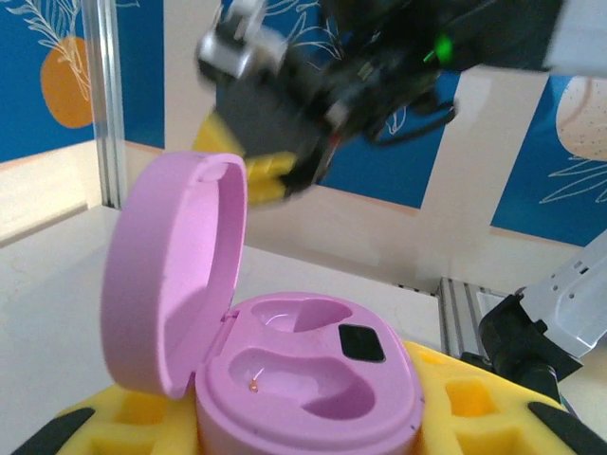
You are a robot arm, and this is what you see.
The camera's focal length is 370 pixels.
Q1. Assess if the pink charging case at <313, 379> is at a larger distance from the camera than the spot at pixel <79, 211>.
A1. Nope.

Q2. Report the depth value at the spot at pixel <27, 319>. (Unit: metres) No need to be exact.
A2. 0.47 metres from the camera.

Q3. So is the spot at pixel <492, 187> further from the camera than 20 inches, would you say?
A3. Yep.

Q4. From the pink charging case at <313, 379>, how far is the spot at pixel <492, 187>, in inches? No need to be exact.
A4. 26 inches or so.

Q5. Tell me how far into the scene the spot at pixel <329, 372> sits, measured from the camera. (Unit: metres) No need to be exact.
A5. Depth: 0.07 metres.

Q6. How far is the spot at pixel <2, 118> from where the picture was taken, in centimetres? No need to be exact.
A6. Around 58 centimetres.

